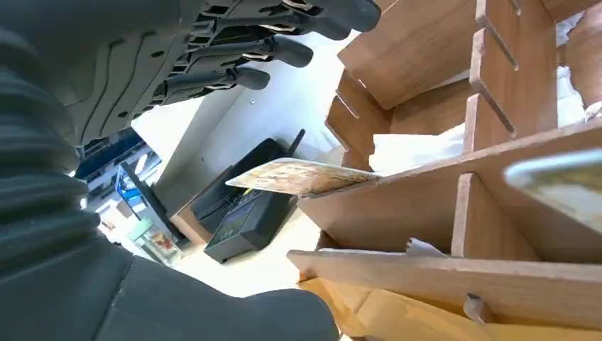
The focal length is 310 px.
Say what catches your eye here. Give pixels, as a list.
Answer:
- card (302, 176)

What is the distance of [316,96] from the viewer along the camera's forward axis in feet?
2.025

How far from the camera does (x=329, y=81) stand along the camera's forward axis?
58.3 centimetres

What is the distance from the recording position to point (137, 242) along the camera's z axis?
2.692 feet
